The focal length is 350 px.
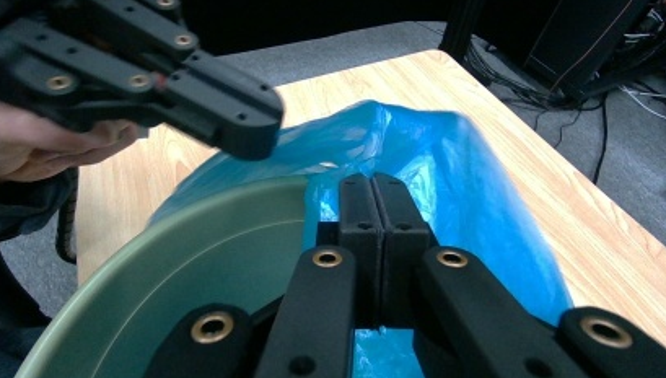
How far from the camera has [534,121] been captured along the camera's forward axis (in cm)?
147.1

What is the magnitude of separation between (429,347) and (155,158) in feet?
1.499

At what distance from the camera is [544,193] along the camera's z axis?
0.448m

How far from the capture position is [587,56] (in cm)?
129.9

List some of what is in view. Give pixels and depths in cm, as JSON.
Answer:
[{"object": "blue bag", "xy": [443, 155], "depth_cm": 14.4}]

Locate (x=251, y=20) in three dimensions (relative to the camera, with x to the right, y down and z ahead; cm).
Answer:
(-31.3, -64.9, 135.3)

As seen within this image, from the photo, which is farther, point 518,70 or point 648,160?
point 518,70

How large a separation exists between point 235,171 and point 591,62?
5.302ft

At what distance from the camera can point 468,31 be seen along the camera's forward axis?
1.443 meters

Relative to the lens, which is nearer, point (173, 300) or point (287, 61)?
point (173, 300)

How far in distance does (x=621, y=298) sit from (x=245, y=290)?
0.389 m

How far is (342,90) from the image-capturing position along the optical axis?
21.83 inches

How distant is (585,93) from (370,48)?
0.917 m

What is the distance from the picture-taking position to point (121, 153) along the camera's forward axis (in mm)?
450

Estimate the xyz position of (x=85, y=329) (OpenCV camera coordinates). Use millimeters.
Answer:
(-103, 59, 146)

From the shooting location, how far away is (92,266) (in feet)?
1.172

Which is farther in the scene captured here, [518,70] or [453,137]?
[518,70]

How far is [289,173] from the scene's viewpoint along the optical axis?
18.3cm
